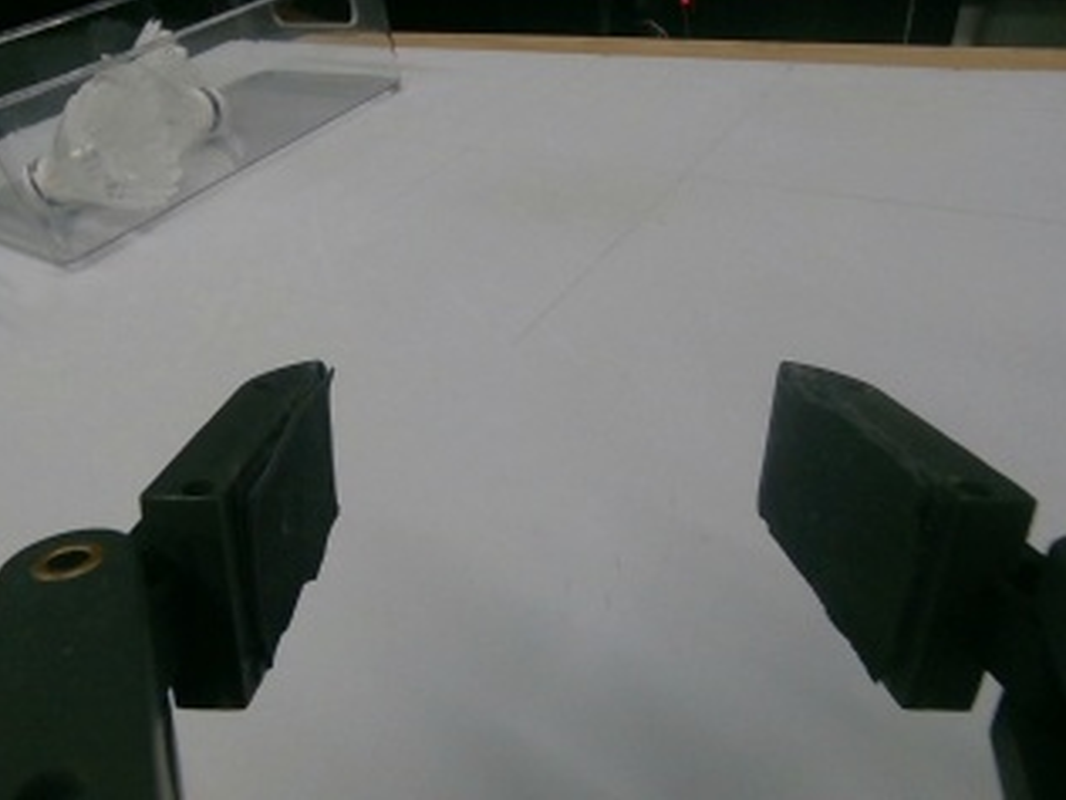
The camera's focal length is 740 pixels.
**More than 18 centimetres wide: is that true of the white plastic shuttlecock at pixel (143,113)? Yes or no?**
No

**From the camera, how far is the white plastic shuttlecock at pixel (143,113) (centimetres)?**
Roughly 34.5 centimetres

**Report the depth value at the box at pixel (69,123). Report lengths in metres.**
Roughly 0.320 metres

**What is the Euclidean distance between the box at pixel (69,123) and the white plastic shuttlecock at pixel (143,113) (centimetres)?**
Roughly 3.6 centimetres

